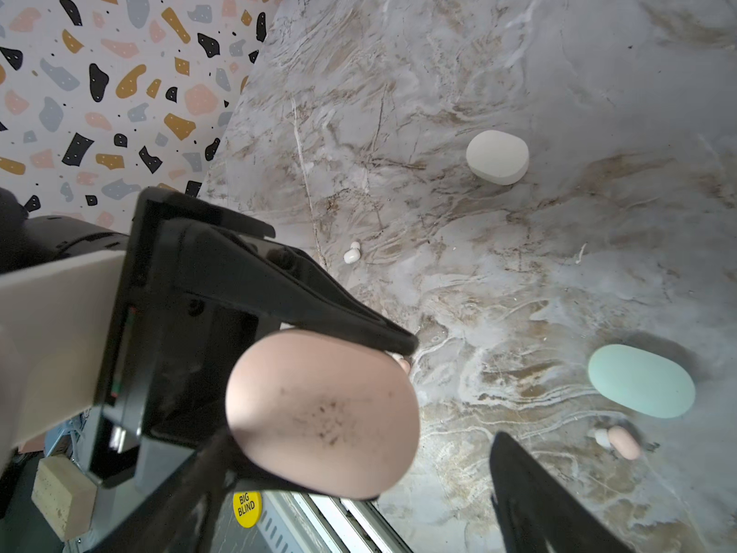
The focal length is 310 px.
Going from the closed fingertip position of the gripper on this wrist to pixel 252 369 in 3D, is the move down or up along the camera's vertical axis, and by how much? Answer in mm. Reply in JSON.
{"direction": "up", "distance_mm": 24}

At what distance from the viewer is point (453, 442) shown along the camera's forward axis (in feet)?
0.99

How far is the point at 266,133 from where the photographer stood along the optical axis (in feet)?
1.74

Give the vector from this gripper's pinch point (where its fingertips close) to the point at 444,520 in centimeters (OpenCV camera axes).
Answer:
(7.5, 16.6, 20.1)

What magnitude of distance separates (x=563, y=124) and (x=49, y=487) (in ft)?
3.46

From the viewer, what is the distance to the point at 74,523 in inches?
22.45

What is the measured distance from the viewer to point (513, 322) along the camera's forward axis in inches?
11.63

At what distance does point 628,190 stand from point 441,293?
180 mm

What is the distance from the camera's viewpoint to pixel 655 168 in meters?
0.26

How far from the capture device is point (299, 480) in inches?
3.53

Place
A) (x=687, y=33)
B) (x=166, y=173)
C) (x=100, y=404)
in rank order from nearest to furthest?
(x=100, y=404)
(x=687, y=33)
(x=166, y=173)

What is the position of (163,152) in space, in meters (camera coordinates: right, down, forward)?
(-0.406, -0.230, 0.597)

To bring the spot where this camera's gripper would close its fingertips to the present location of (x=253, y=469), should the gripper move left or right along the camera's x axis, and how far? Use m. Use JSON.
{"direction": "left", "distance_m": 0.033}

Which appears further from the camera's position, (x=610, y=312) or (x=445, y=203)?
(x=445, y=203)

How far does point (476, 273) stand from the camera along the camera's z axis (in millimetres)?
320

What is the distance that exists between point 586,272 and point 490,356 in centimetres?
10.8

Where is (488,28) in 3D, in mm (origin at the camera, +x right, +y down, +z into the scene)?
(138, -267, 357)

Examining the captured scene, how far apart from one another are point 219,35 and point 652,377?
2.579 feet

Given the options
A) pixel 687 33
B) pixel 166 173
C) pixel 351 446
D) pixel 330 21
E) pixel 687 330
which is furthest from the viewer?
pixel 166 173

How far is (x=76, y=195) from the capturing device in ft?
1.74

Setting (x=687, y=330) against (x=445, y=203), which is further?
(x=445, y=203)

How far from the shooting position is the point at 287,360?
9.0cm

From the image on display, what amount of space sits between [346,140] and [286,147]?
0.12m

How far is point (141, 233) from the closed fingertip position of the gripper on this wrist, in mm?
105

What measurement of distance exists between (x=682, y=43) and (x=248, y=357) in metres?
0.41

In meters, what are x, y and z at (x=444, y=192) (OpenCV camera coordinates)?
(0.085, -0.089, 0.351)

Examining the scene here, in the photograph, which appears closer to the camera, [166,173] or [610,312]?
[610,312]
